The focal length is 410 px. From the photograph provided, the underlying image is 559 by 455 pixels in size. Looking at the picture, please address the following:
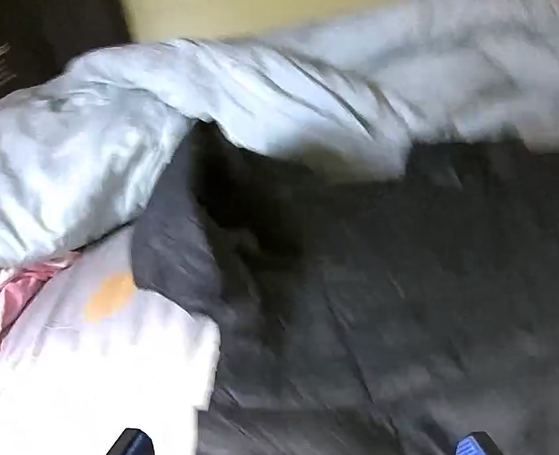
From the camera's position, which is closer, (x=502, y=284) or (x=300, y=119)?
(x=502, y=284)

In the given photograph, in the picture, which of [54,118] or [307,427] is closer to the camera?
[307,427]

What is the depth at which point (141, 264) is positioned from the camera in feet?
1.16

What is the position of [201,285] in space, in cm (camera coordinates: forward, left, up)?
(27.8, 5.4, -3.9)

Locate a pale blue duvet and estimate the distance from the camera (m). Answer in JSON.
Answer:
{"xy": [184, 108], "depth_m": 0.637}

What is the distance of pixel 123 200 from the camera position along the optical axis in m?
0.65

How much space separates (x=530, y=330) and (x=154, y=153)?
1.945 ft

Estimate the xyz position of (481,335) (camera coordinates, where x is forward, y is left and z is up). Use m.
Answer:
(0.179, -0.099, -0.049)

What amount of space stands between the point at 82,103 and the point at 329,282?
61.0 cm

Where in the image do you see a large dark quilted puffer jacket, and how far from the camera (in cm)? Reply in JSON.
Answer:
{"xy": [468, 343], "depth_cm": 17.7}

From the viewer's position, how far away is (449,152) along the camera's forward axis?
1.427ft

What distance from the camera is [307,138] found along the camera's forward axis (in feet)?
1.89

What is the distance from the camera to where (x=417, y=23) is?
601 mm

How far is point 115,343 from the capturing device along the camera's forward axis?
0.33 m

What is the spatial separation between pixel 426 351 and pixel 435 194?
193 millimetres

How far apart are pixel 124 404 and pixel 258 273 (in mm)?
132

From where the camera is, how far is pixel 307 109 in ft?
1.84

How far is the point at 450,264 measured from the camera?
24.1 centimetres

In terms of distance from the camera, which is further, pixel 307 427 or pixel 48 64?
pixel 48 64
